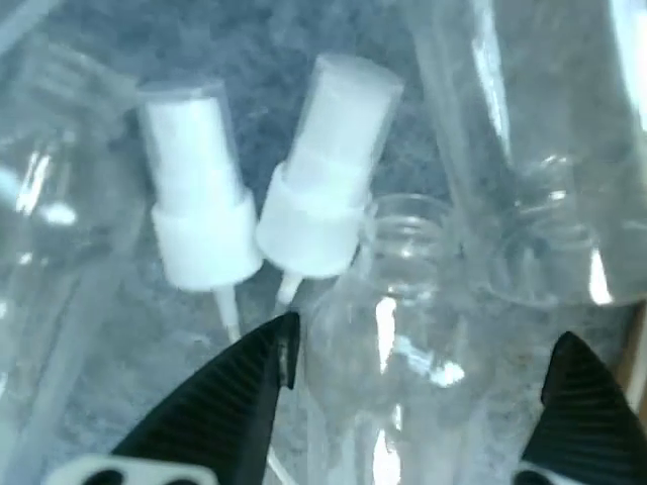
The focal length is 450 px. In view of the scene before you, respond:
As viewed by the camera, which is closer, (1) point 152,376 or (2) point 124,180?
(2) point 124,180

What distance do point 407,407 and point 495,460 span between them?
0.036 metres

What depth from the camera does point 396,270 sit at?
115 millimetres

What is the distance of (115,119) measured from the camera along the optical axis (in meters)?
0.105

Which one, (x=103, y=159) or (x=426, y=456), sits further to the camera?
(x=426, y=456)

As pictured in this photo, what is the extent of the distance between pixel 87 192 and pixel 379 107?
7.5 cm

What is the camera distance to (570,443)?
0.080 m

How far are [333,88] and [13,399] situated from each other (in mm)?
139

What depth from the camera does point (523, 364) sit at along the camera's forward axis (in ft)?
0.416

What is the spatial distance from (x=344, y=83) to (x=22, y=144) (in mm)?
80

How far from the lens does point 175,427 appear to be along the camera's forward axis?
0.085m

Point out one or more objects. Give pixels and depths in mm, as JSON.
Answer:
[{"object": "open-necked bottle", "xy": [404, 227], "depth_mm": 112}]

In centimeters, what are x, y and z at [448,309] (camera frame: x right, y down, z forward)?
(3.0, 1.8, 12.0)

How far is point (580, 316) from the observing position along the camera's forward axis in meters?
0.120

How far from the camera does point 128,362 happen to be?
0.134 m

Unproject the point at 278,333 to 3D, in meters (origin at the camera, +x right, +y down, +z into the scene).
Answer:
(-0.014, 0.023, 0.114)

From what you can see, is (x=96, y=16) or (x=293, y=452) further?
(x=293, y=452)

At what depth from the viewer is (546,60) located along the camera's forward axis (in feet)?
0.315
